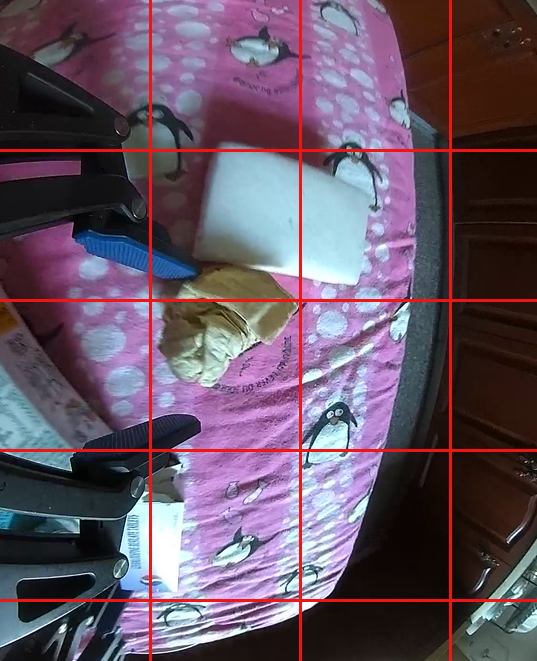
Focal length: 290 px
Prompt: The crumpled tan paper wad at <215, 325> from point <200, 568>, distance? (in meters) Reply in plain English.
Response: About 0.212 m, straight-line.

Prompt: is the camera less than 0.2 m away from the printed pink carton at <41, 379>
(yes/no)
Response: Yes

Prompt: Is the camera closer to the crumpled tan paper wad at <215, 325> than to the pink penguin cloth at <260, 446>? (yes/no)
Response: Yes

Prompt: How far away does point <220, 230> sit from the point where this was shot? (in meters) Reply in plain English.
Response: It's 0.123 m away.

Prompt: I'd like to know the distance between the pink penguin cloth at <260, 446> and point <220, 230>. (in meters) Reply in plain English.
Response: Around 0.136 m.

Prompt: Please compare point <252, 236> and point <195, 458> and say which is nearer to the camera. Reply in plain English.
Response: It looks like point <252, 236> is nearer.

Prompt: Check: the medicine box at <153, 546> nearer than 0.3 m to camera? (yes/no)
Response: Yes

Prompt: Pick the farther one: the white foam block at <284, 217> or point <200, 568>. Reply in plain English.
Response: Looks like point <200, 568>.

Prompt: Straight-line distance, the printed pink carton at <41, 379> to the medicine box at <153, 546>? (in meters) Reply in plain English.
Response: About 0.128 m, straight-line.

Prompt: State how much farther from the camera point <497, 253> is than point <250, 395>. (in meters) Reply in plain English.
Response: 0.604 m behind.

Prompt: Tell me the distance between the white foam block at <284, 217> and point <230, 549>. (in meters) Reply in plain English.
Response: Just about 0.241 m.

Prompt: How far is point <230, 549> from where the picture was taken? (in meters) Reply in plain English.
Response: Around 0.189 m.

